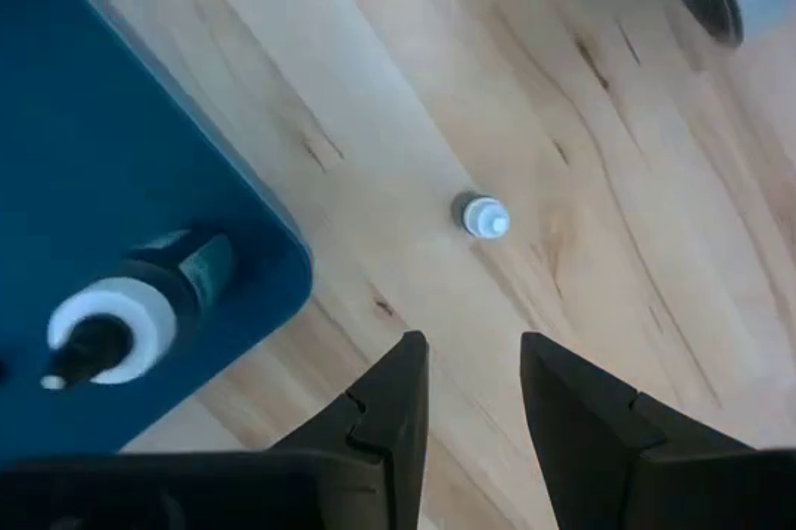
whats the distance gripper tips -> the black-labelled food coloring bottle seen at (134, 306) 0.092 m
Which way should I jog the tool to line it up with the tiny bottle seen at (482, 218), left or right? Right
If the hand keeps moving straight where it points, how far until the fingertips are level with the tiny bottle seen at (482, 218)? 0.100 m
